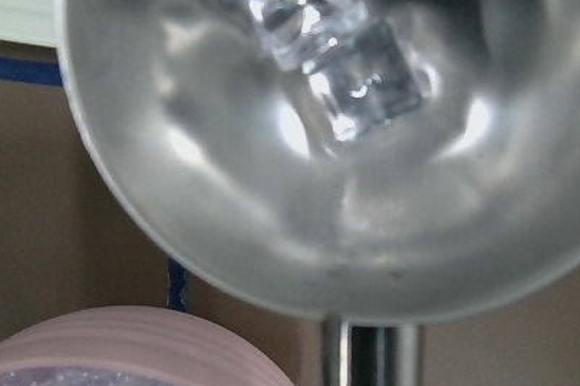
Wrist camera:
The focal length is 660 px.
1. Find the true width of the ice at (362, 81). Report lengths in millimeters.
~20 mm.
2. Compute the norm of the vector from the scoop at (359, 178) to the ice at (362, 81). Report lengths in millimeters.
~21 mm.
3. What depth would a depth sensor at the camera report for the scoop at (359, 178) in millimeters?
~141 mm.
